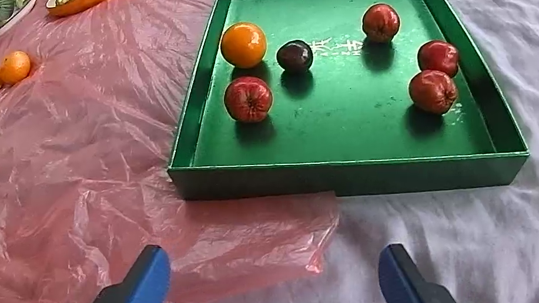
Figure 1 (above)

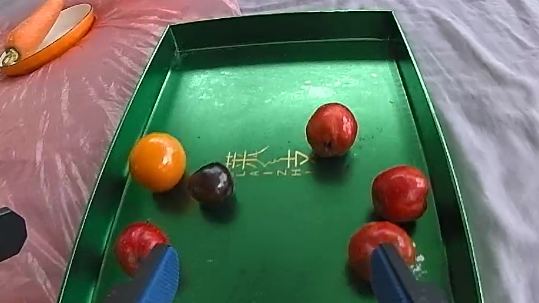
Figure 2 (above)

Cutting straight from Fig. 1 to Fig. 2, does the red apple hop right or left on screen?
right
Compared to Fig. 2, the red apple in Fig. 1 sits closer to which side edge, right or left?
left
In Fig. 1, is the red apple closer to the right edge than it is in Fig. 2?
no
